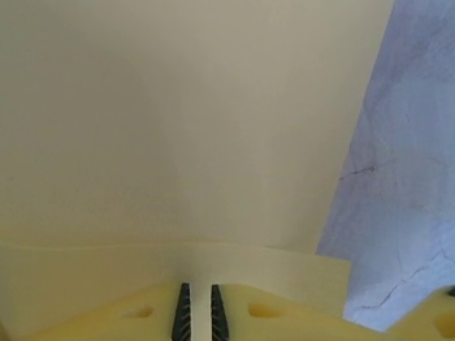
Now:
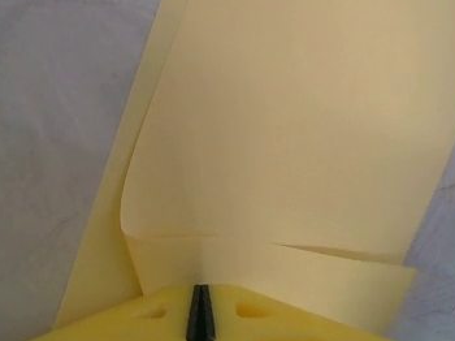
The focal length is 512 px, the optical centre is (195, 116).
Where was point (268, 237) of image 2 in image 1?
[149, 230]
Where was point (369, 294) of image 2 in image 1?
[284, 291]
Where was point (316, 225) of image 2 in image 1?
[209, 215]
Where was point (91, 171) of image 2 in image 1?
out of view
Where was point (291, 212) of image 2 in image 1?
[176, 200]
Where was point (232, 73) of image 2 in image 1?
[76, 32]
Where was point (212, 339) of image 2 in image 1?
on the gripper
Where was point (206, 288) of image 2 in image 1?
on the gripper
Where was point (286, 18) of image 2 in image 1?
out of view
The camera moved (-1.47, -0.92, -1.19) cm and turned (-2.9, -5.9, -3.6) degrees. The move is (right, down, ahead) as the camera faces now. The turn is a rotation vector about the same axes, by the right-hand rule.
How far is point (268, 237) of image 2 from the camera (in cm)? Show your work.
Match in image 1: (149, 230)
Lens distortion: small
Corrected for the turn = (149, 230) rotated by (2.9, 5.9, 3.6) degrees = (196, 201)
Shift in x = 196 - 268 = -72 px
Pixels from centre = 196 - 195 = 1 px
Depth = (focal length · move right - pixels from centre · move ahead) / shift = (512 · (-1.47) - 1 · (-1.19)) / (-72) = (-752.64 - (-1.19)) / (-72) = -751.45 / (-72) = 10.4 cm
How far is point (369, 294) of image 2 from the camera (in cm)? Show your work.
Match in image 1: (284, 291)
Lens distortion: small
Corrected for the turn = (284, 291) rotated by (2.9, 5.9, 3.6) degrees = (327, 273)
Shift in x = 327 - 369 = -42 px
Pixels from centre = 327 - 195 = 132 px
Depth = (focal length · move right - pixels from centre · move ahead) / shift = (512 · (-1.47) - 132 · (-1.19)) / (-42) = (-752.64 - (-157.08)) / (-42) = -595.56 / (-42) = 14.2 cm
